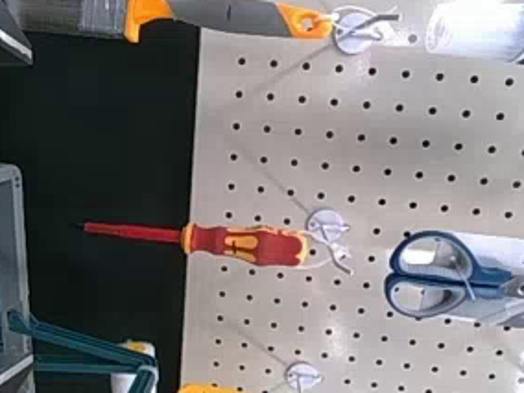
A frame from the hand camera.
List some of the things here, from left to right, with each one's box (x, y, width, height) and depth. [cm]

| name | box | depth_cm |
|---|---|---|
| red screwdriver | [79, 223, 231, 45] | 31.6 |
| white hook | [306, 208, 48, 67] | 38.8 |

